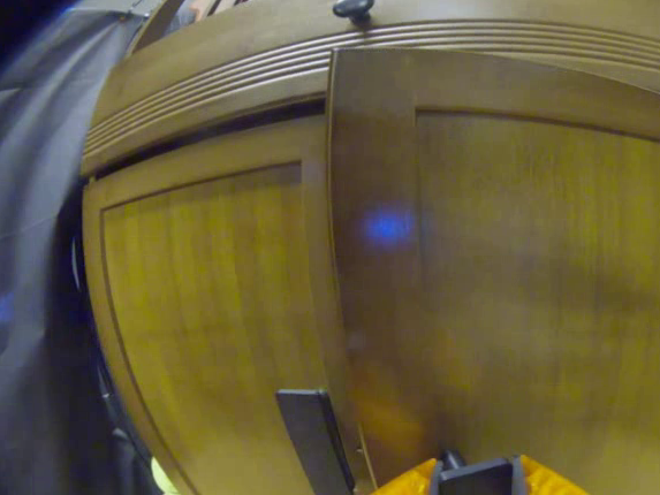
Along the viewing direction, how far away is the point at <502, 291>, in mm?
roughly 127 mm
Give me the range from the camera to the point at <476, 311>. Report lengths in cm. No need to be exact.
roughly 13 cm
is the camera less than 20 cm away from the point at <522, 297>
yes
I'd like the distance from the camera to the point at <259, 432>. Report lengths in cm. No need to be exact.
roughly 18 cm
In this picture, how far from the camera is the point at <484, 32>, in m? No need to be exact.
roughly 0.13 m
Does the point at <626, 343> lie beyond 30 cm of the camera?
no
